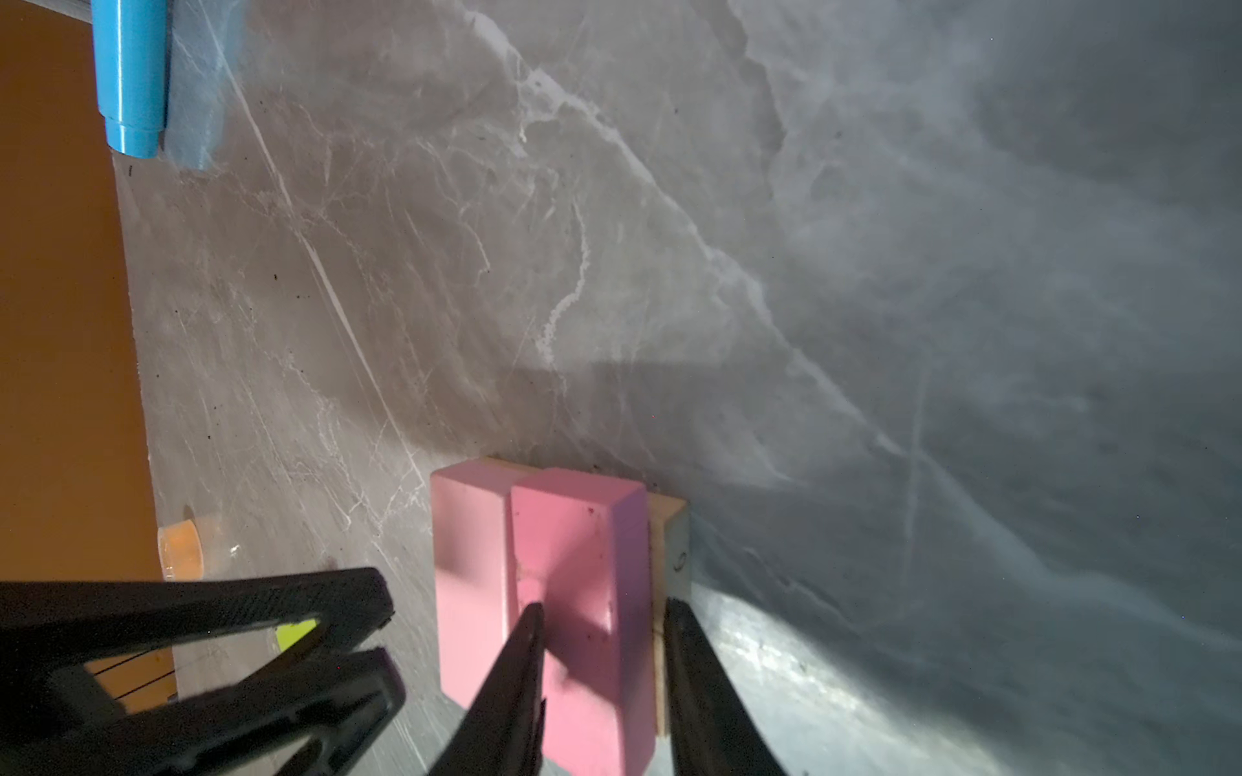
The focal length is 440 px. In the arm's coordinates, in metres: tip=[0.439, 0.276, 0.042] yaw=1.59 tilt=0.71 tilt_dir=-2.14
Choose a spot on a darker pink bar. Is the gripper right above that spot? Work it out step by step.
Darker pink bar: pixel (577, 537)
Going straight down, the gripper lands at: (601, 625)
Gap right in the image ≈ -0.003 m
Gap up in the image ≈ 0.019 m
Image right, in the arm's axes = (cos(yaw), sin(yaw)) = (cos(1.59), sin(1.59)) = (-0.019, 1.000)
Image up, in the arm's axes = (-sin(yaw), cos(yaw)) = (-1.000, -0.019)
Move = gap right · image right + gap up · image up = -0.003 · (-0.019, 1.000) + 0.019 · (-1.000, -0.019) = (-0.019, -0.003) m
New position = tip + move = (0.439, 0.276) + (-0.019, -0.003) = (0.420, 0.273) m
Distance to move = √((-0.019)² + (-0.003)²) = 0.019 m
Lined up (within 0.02 m)? 0.019 < 0.02, so yes
